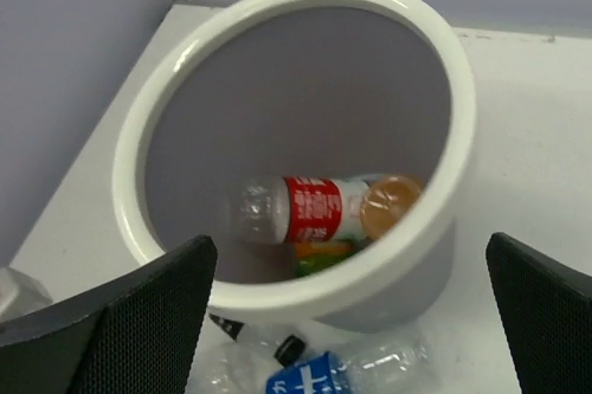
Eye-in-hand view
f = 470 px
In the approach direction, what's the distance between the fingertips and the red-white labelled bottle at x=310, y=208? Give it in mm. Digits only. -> 169
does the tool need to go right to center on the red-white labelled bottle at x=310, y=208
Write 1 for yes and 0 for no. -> 0
